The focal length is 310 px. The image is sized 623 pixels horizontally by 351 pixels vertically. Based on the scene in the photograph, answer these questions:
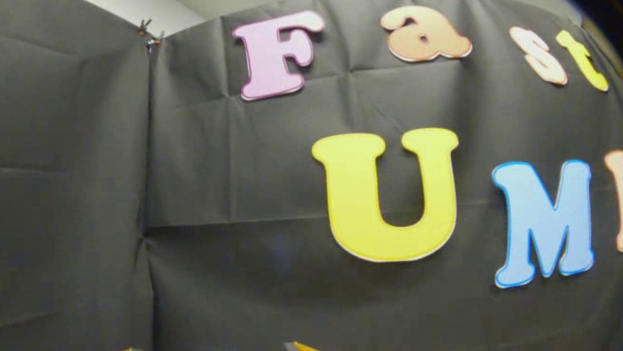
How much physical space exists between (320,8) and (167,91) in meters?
0.594

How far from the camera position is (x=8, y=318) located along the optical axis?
30.3cm

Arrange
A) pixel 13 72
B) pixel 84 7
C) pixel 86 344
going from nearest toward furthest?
pixel 13 72, pixel 86 344, pixel 84 7

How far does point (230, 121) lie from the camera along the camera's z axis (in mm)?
795

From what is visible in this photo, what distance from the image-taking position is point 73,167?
0.566m

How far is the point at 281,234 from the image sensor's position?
672 millimetres

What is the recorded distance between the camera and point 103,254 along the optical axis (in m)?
0.605

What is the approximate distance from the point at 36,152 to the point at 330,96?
72.2cm

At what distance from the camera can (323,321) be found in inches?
23.78

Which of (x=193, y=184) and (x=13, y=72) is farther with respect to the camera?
(x=193, y=184)

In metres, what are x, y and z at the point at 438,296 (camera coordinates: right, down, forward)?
(0.297, 0.270, 0.570)

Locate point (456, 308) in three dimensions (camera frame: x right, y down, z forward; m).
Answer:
(0.346, 0.298, 0.553)

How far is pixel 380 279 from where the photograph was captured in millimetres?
606

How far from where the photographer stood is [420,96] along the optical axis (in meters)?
0.679

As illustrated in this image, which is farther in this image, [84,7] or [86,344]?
[84,7]

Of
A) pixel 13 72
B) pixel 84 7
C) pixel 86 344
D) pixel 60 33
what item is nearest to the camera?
pixel 13 72

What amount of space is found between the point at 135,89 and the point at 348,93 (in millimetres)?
673

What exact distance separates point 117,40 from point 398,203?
1013 millimetres

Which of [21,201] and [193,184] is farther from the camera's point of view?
[193,184]

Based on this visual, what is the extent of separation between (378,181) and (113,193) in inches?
26.62

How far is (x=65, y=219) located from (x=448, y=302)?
0.902m

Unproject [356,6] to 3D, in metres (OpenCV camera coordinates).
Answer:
(0.191, -0.582, 0.789)

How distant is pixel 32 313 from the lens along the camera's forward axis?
0.363 m
